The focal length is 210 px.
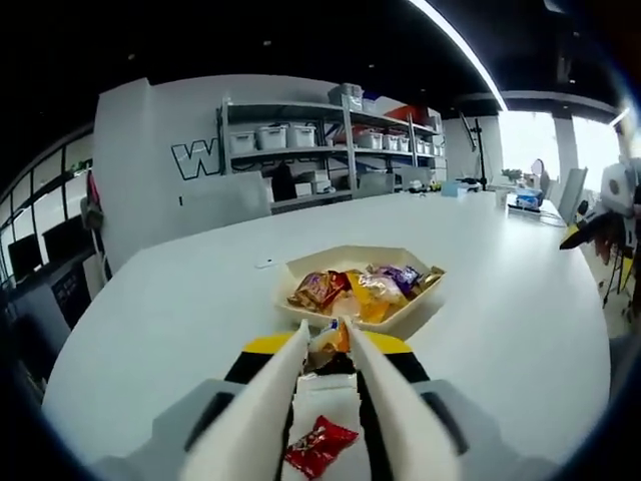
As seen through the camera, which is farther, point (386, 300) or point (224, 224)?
point (224, 224)

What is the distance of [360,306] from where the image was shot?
0.200 metres

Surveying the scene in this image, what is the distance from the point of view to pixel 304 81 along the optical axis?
254.9cm

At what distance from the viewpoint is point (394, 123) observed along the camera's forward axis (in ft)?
9.854

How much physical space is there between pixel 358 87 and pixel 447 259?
295.7 centimetres

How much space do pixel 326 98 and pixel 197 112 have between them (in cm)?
196.4

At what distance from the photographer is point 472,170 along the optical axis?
4101mm

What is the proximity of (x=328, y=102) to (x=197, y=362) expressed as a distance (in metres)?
3.559

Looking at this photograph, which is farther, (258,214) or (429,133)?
(429,133)

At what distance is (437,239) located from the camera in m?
0.446

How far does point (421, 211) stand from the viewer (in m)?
0.759

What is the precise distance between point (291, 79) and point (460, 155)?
437.2cm

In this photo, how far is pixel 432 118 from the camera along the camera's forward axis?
3.624m

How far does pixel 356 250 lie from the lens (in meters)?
0.357

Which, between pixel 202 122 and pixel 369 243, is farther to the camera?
pixel 202 122

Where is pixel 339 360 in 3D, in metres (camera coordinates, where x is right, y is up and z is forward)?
(0.012, -0.101, 0.159)

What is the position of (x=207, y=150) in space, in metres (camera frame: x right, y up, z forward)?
(-1.407, 1.084, 2.102)
